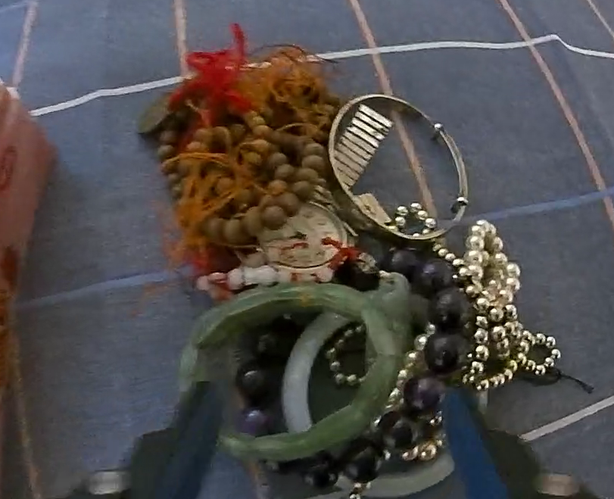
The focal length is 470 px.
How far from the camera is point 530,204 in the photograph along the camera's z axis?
188mm

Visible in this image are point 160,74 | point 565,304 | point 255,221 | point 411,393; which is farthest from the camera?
point 160,74

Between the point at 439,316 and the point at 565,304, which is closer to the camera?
the point at 439,316

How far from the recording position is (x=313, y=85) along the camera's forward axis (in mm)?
181

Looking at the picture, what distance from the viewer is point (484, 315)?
0.462ft

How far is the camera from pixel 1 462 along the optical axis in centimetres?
14.1

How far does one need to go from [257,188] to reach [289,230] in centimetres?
1.8

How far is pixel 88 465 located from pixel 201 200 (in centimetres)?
10.5

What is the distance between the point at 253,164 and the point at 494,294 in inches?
3.68

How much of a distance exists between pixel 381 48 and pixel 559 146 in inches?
3.86

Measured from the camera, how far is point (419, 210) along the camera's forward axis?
7.11 inches

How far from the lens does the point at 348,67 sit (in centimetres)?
20.4

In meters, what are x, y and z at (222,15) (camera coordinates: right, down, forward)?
(-0.043, -0.117, 0.210)

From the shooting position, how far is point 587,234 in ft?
0.606

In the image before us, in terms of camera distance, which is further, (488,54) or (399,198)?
(488,54)

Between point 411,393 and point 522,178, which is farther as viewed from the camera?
point 522,178

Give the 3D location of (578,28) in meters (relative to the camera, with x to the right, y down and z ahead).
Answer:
(0.167, -0.141, 0.231)

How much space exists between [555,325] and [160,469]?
16.1cm

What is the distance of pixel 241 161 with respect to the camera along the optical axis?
6.34 inches

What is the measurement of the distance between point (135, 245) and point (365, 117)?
10.5 centimetres

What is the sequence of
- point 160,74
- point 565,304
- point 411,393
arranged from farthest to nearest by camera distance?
1. point 160,74
2. point 565,304
3. point 411,393

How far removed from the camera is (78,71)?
19.6cm

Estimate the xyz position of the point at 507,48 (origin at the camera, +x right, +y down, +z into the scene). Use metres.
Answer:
(0.105, -0.108, 0.215)
